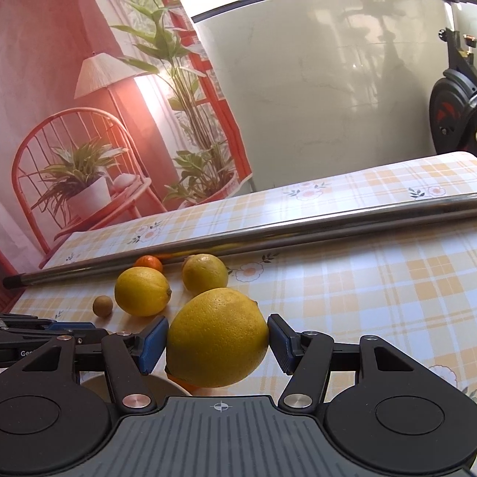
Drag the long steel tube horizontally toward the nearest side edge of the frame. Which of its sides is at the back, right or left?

left

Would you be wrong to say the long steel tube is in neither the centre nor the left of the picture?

no

